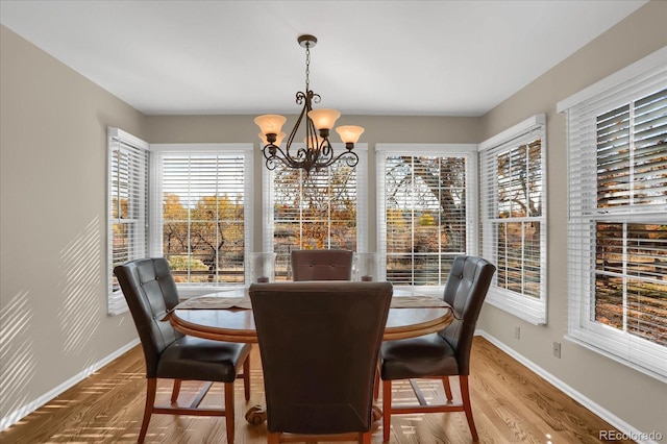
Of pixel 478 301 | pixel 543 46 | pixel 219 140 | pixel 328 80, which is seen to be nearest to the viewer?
pixel 478 301

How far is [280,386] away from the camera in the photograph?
1.56 meters

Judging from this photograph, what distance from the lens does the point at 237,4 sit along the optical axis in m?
2.23

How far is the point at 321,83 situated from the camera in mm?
3461

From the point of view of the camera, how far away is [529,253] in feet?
11.4

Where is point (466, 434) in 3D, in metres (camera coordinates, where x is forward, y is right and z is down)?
(2.35, 0.79, 1.26)

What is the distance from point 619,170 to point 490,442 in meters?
1.82

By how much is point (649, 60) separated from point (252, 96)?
9.87 feet

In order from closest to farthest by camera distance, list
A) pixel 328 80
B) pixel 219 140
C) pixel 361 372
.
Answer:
pixel 361 372 < pixel 328 80 < pixel 219 140

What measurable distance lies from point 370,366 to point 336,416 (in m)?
0.25

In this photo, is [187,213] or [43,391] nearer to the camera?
[43,391]

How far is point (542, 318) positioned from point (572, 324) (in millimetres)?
414

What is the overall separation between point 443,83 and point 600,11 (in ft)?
4.33

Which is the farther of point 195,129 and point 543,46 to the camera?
point 195,129

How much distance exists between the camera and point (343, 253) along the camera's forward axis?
3.40 metres

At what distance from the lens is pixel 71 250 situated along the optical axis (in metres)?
3.11

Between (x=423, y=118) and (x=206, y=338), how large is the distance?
3.51 m

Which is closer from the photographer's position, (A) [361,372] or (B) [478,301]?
(A) [361,372]

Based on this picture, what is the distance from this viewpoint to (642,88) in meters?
2.25

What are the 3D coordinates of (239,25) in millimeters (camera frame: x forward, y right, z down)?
(2455, -587, -1223)

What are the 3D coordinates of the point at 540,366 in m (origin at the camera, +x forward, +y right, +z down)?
(3.25, 1.71, 1.19)

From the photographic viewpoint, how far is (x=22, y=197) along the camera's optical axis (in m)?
2.61

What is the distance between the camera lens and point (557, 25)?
2465mm
